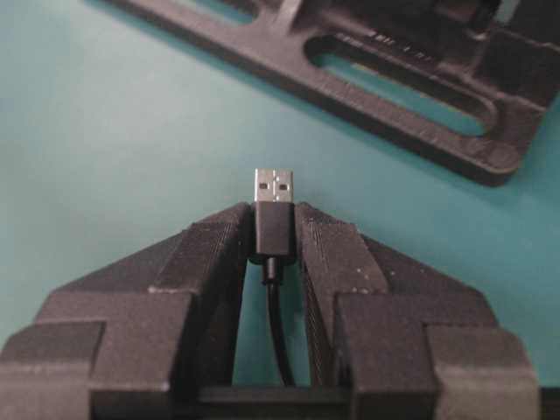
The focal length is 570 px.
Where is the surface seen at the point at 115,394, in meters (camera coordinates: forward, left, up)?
(0.067, 0.019, -0.021)

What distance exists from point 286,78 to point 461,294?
0.113 meters

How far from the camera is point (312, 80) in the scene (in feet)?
0.593

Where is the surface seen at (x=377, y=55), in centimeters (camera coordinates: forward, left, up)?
(18.7, -3.4, 5.4)

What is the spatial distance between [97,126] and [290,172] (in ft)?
0.203

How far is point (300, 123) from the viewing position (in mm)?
184

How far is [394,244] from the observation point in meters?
0.164

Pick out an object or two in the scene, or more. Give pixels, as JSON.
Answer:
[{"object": "USB cable", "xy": [272, 219]}]

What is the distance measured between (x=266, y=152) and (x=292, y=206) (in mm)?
24

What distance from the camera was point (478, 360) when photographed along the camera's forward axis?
0.235 feet

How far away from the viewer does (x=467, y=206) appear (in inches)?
6.86

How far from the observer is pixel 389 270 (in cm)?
9.8

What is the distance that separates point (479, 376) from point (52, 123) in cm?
14.8

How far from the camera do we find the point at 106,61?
18.9 cm

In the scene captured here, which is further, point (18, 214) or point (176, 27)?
point (176, 27)

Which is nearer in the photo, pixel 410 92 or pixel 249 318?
pixel 249 318

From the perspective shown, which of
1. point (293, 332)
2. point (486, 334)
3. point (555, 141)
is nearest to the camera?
point (486, 334)

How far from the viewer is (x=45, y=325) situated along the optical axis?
0.077 meters
